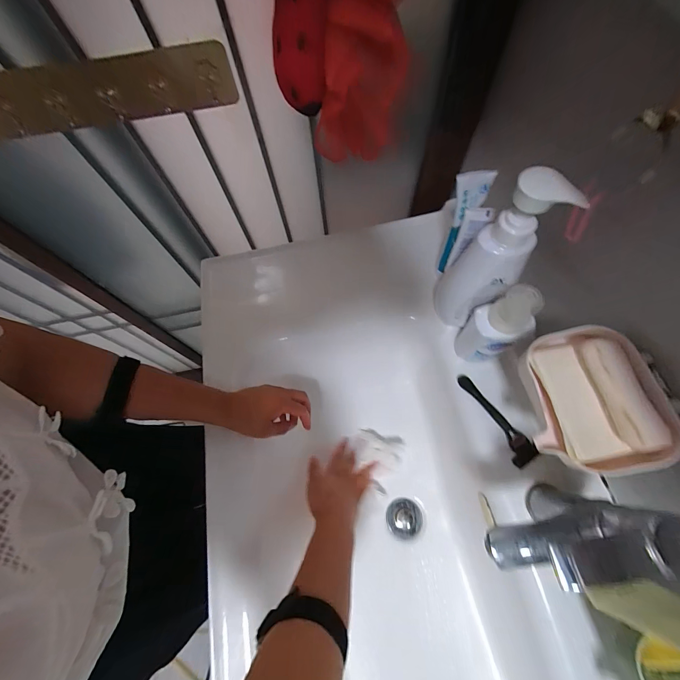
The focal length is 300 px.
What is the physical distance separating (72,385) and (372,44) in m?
0.454

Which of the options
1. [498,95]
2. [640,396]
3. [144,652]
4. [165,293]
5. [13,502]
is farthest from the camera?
[165,293]

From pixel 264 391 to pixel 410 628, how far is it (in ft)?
1.408

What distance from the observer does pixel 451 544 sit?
18.97 inches

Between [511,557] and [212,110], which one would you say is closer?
[511,557]

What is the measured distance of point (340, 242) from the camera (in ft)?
1.849

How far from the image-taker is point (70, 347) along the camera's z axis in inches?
12.41

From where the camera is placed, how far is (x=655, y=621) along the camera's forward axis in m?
0.252

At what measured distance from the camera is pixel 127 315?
704 mm

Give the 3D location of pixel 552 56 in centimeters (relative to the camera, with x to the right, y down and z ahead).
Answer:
(30.6, -40.9, 42.6)

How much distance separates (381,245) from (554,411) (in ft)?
1.311

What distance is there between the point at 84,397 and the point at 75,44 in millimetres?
351

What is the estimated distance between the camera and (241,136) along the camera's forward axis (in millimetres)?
389

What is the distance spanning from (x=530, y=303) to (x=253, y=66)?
383 mm

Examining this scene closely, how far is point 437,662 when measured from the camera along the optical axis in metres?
0.426

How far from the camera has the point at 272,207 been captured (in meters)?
0.502

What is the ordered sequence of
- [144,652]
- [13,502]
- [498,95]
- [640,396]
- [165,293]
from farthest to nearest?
[165,293] → [498,95] → [144,652] → [640,396] → [13,502]

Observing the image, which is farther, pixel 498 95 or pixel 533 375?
pixel 498 95

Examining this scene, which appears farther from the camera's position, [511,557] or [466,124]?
[466,124]

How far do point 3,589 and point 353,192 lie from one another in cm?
56.8

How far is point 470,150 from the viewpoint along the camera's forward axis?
21.01 inches

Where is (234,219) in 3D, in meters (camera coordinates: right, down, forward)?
(-0.188, -0.214, 0.525)

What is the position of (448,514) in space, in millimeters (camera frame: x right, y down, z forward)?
(181, 291, 493)
